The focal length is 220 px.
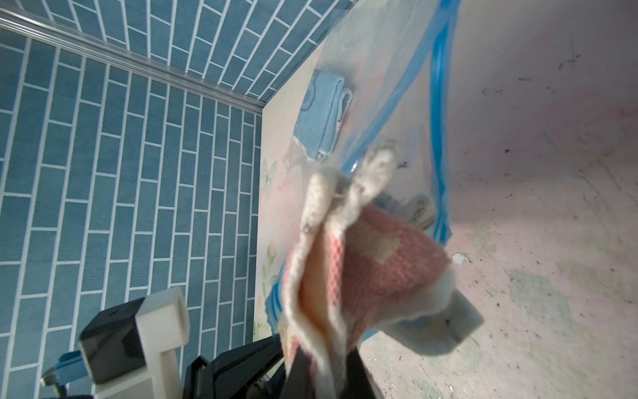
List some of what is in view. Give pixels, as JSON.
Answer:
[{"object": "folded towel", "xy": [373, 269]}]

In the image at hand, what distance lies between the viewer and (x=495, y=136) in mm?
215

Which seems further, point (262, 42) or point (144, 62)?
point (144, 62)

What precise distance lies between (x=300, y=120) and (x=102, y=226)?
1.654 feet

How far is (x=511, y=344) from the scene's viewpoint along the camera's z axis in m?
0.193

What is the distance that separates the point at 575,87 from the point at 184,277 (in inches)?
29.67

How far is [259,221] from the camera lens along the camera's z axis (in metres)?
0.664

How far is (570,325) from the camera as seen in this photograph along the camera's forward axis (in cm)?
16.8

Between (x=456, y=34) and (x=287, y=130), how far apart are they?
1.287ft

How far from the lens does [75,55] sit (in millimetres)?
505

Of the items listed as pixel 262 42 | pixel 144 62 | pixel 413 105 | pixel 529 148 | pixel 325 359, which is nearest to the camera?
pixel 325 359

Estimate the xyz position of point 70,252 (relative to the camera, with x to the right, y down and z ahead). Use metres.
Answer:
(-0.533, 0.090, 0.474)

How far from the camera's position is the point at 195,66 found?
1.962ft

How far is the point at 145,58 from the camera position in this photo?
56.6 cm

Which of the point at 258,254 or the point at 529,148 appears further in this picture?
the point at 258,254

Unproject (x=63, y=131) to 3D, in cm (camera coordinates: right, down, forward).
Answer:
(-55.6, -15.1, 48.2)

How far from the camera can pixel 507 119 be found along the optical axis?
20.9 centimetres

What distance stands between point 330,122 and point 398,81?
0.145 metres
